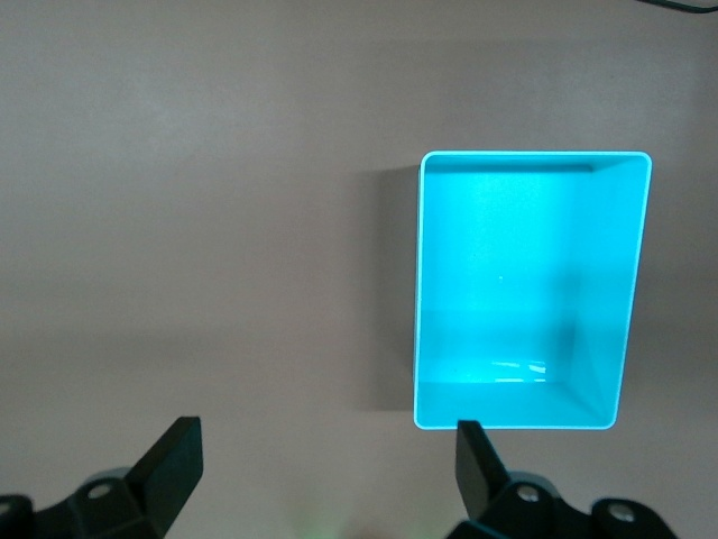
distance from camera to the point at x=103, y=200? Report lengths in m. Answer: 0.563 metres
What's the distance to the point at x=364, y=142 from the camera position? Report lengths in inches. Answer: 21.4 inches
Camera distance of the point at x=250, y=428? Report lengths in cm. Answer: 62.3 centimetres
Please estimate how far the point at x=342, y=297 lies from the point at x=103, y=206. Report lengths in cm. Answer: 33.5 centimetres
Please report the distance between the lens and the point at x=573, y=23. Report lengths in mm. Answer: 512 millimetres
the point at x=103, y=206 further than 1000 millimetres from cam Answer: No
